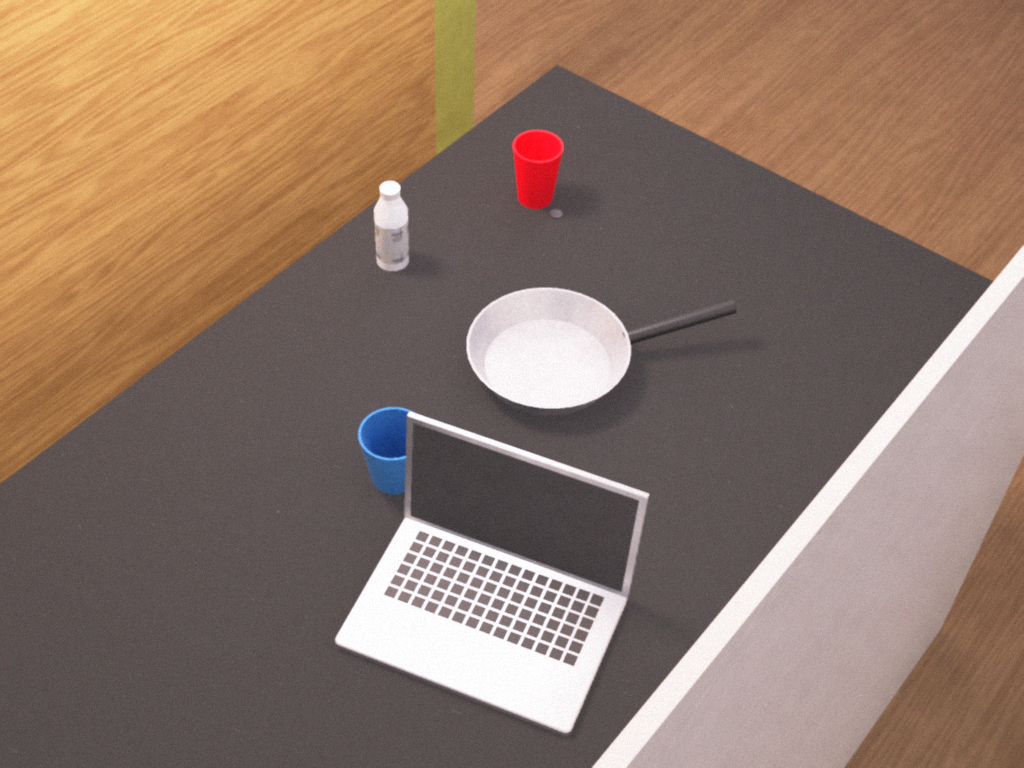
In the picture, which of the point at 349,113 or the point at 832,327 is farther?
the point at 349,113

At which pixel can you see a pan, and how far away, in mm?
[560,347], 2156 mm

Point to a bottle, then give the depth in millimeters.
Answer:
[391, 228], 2192 millimeters

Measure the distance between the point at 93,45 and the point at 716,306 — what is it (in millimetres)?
997

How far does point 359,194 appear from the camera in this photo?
113.50 inches

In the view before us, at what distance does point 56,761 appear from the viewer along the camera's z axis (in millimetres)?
1694

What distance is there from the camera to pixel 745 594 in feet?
4.010

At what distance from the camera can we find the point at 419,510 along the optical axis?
190.6 centimetres

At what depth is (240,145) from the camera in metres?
2.506

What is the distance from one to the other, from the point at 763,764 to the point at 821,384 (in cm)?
61.6

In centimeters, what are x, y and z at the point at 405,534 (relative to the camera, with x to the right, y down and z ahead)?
(-14.2, 20.0, 191.1)

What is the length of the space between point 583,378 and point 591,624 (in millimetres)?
427

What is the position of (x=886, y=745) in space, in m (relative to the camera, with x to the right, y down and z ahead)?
(0.710, 0.685, 2.725)

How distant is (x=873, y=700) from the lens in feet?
8.186

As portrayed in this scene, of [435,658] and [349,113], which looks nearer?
[435,658]

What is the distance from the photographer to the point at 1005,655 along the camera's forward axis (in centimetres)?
286.4

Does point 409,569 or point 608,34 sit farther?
point 608,34

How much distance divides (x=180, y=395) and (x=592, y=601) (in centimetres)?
67.7

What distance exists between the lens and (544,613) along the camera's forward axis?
1836 mm
